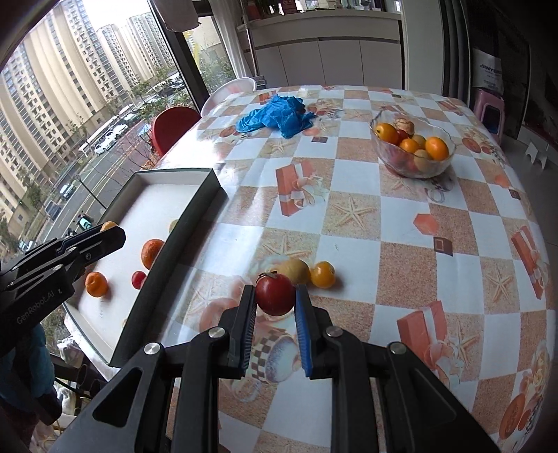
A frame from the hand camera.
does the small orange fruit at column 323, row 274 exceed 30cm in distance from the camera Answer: No.
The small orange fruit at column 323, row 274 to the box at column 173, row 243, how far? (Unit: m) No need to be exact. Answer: Roughly 0.17m.
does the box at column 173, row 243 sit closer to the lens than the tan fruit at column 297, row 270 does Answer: No.
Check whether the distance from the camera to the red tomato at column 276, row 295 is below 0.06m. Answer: No.
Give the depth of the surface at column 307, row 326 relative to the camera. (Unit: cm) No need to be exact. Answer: Roughly 8cm.
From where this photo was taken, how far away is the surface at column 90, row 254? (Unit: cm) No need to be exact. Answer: Roughly 11cm.
